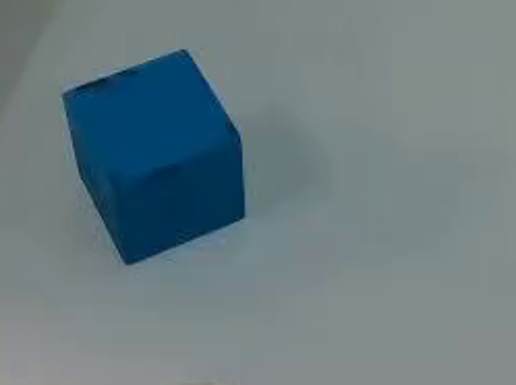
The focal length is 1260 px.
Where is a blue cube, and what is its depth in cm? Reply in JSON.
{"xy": [156, 143], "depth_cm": 44.1}
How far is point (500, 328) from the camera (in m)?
0.446
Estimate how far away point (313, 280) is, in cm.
46.0
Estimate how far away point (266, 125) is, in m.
0.509
